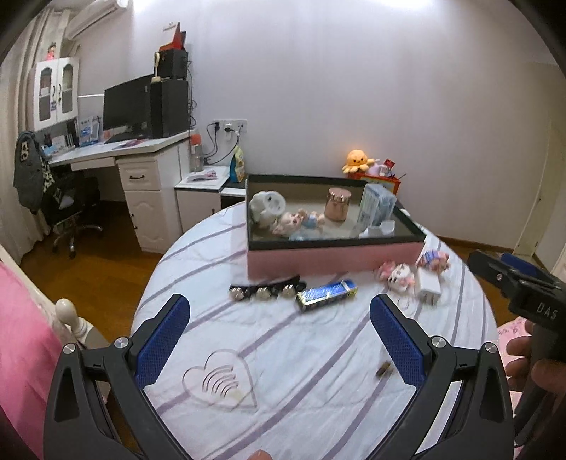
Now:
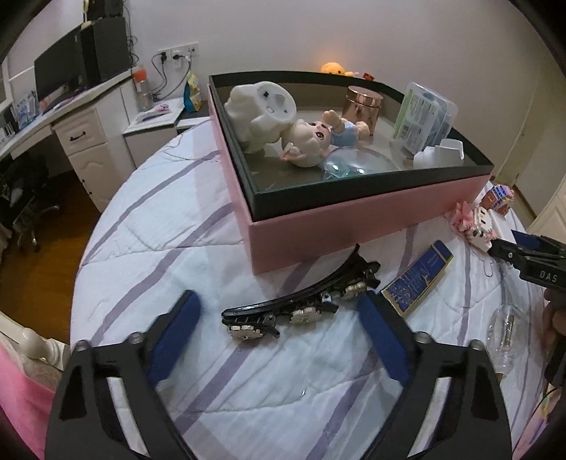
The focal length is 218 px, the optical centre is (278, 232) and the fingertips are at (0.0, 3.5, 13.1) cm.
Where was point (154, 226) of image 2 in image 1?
[207, 251]
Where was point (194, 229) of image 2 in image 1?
[226, 257]
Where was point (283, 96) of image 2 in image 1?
[279, 200]
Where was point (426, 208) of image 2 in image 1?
[354, 262]
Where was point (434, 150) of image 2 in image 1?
[368, 228]
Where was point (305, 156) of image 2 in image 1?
[285, 232]
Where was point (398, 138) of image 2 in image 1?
[359, 222]
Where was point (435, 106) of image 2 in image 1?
[377, 201]
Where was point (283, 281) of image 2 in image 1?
[259, 282]
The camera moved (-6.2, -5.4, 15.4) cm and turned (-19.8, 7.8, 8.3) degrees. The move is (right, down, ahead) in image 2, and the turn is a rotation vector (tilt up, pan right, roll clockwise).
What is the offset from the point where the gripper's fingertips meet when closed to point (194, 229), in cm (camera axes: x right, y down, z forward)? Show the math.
Match in image 1: (226, 257)
Lens distortion: small
With the camera's turn undone = (226, 257) rotated by (19.8, -7.8, -8.3) degrees = (191, 190)
Disparity in y = 190 - 229 = -39 px
Pixels from centre = 190 - 232 = -42 px
Depth = (focal length * move down - pixels from centre * move ahead) / disparity = (218 * (-5.4) - (-42) * 15.4) / (-39) = (-1177.2 - (-646.8)) / (-39) = -530.4 / (-39) = 13.6 cm
Right of the camera ~ -5.6 cm
Down from the camera ~ -0.2 cm
From the fingertips = (right, down, depth) - fingertips = (-5.6, -0.2, 13.6) - (0.0, 3.5, 13.1) = (-5.6, -3.7, 0.5) cm
Is that point where the fingertips would close? no
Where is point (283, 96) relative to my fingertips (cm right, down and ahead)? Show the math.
Match in image 1: (279, 200)
Lens distortion: large, but it has little effect on this depth
With the camera's turn undone = (279, 200) rotated by (19.8, -7.8, -8.3) degrees = (236, 117)
Disparity in x = 236 - 283 = -47 px
Pixels from centre = 236 - 278 = -42 px
Depth = (focal length * move right - pixels from centre * move ahead) / disparity = (218 * (-6.2) - (-42) * 15.4) / (-47) = (-1351.6 - (-646.8)) / (-47) = -704.8 / (-47) = 15.0 cm
Right of the camera ~ 0.4 cm
Down from the camera ~ -10.9 cm
From the fingertips = (right, down, depth) - fingertips = (0.4, -10.9, 15.0) - (0.0, 3.5, 13.1) = (0.4, -14.4, 1.9) cm
Is that point where the fingertips would close? no
